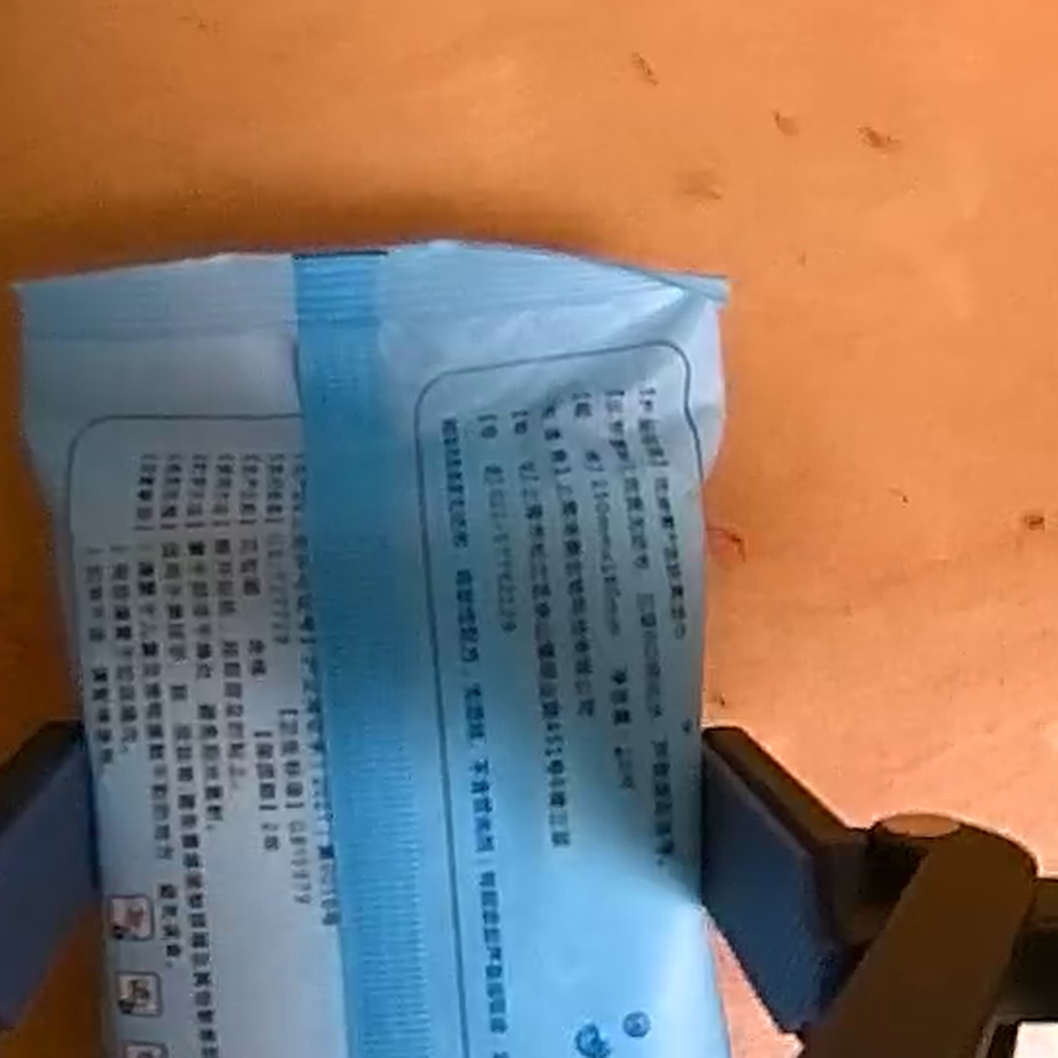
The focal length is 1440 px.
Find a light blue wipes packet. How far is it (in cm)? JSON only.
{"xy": [374, 508], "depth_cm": 13.5}
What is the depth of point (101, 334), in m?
0.140
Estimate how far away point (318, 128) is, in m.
0.186
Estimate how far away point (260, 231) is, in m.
0.184
